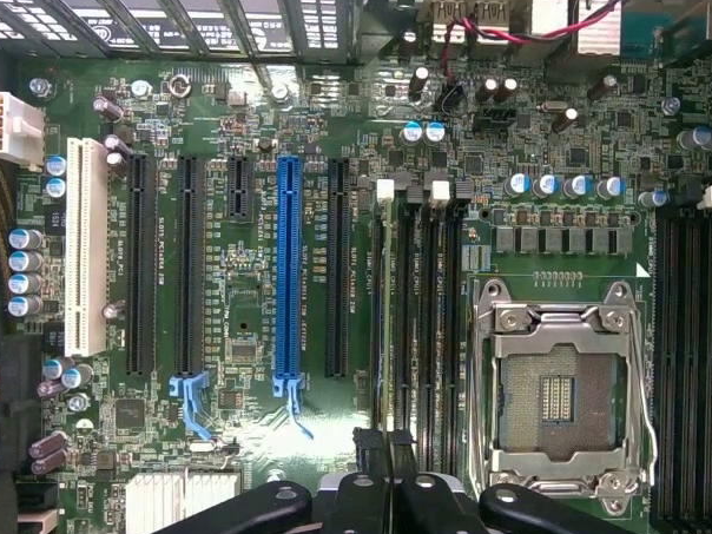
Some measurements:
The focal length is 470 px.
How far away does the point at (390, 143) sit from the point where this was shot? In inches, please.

Roughly 7.9 in.

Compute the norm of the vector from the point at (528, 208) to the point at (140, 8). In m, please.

Roughly 0.168 m.

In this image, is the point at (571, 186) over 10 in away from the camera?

Nope.

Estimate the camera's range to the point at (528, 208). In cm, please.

Roughly 20.0 cm.

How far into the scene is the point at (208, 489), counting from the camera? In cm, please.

Roughly 19.0 cm.

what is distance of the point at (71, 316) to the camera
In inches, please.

Roughly 7.2 in.

